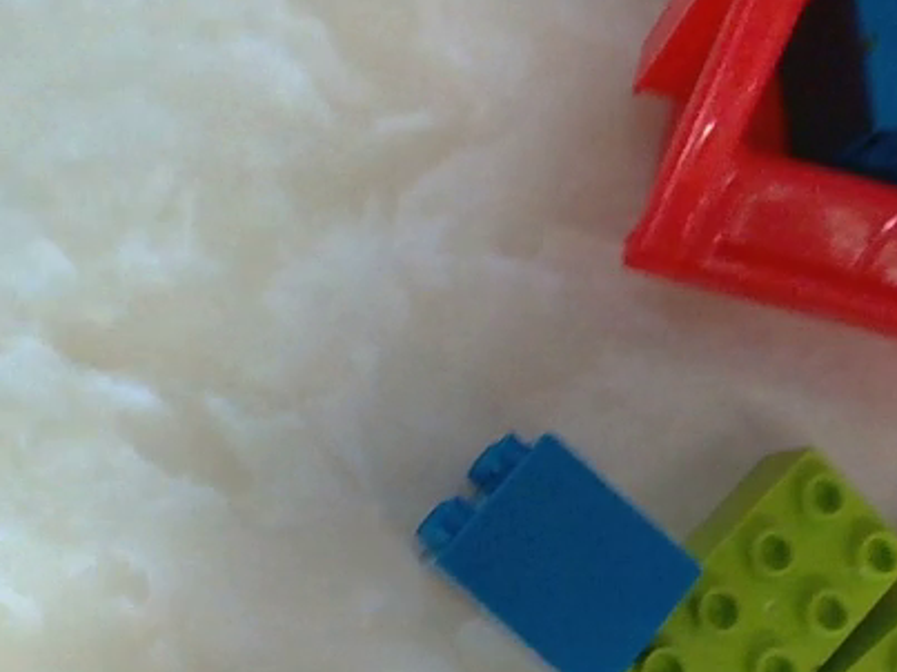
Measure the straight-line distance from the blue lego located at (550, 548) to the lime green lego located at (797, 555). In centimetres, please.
about 5.4 cm
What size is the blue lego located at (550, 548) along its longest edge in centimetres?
about 4.7 cm
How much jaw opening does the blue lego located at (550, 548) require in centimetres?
about 3.1 cm
